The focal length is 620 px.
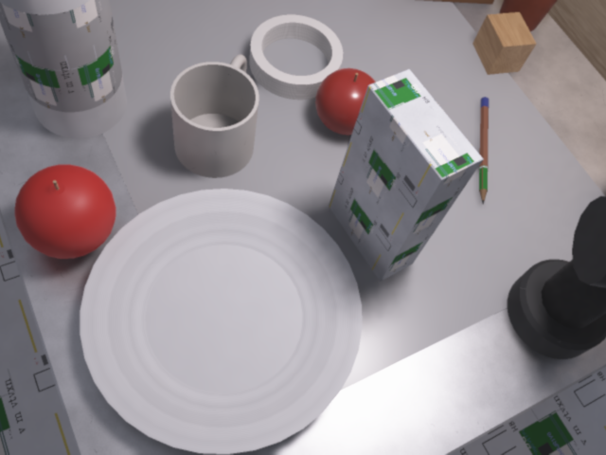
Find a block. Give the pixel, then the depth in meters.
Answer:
(504,43), 0.678 meters

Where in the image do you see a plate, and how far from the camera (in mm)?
(221, 321), 530 mm

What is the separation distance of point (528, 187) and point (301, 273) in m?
0.266

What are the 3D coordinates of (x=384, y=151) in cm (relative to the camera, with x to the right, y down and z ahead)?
(6.2, -5.7, 46.9)

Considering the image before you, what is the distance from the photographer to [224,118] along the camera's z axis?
2.072 ft

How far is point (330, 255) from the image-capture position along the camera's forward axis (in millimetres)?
558

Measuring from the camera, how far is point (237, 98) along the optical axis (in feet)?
1.978

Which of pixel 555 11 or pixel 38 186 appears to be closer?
pixel 38 186

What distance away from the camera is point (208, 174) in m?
0.596

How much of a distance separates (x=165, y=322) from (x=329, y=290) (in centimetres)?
14.3

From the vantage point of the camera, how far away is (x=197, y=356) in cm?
51.3

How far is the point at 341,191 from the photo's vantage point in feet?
1.851

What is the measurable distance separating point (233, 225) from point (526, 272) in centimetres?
26.9

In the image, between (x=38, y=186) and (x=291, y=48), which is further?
(x=291, y=48)

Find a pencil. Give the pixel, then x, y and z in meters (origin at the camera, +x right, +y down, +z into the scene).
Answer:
(484, 147), at (0.190, -0.084, 0.653)

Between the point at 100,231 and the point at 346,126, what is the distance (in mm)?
252

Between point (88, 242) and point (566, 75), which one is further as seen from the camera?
point (566, 75)

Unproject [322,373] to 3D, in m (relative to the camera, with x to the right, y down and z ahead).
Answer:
(0.016, 0.120, 0.509)

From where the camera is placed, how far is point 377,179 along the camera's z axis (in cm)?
49.7

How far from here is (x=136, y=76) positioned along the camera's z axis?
2.122ft
